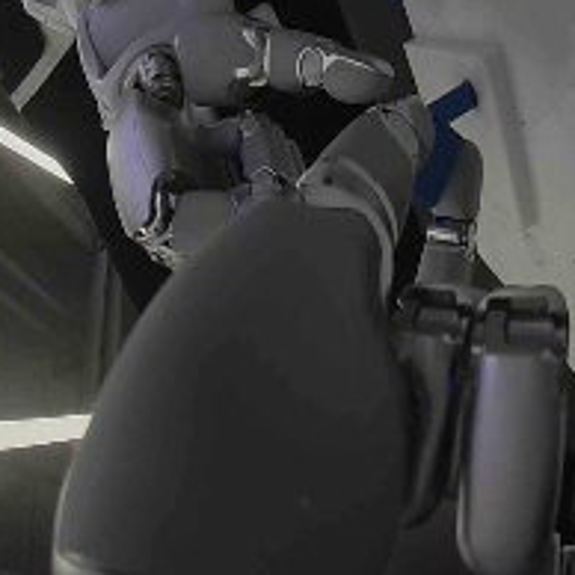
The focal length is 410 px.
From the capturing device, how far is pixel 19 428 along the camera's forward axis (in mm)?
1657

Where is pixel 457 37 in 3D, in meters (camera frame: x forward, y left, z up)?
(0.242, -0.118, 0.142)

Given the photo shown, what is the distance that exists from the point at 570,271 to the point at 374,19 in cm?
35.9

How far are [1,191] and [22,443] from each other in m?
1.772

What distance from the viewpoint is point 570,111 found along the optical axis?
14.4cm

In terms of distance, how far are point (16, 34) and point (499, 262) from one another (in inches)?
66.54

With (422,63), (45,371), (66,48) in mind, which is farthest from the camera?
(45,371)

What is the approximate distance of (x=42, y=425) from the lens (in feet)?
5.983

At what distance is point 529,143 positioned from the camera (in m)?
0.211

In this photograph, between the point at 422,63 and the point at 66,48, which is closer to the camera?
the point at 422,63

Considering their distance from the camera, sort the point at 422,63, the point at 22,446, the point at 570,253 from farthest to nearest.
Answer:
the point at 22,446, the point at 422,63, the point at 570,253

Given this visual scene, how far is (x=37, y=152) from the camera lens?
7.594ft

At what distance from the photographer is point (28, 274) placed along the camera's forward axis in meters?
2.714

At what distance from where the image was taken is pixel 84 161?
1453 mm

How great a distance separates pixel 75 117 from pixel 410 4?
56.82 inches

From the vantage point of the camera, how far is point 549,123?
17.9 centimetres

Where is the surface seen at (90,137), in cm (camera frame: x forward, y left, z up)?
(139.9, 76.1, 43.9)

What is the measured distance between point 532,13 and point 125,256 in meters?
1.622

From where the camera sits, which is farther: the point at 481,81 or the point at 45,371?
the point at 45,371

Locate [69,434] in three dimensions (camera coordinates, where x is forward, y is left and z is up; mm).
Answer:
(1997, 1196, -643)

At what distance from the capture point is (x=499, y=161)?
0.785ft

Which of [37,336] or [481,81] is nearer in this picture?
[481,81]

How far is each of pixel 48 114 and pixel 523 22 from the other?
66.15 inches
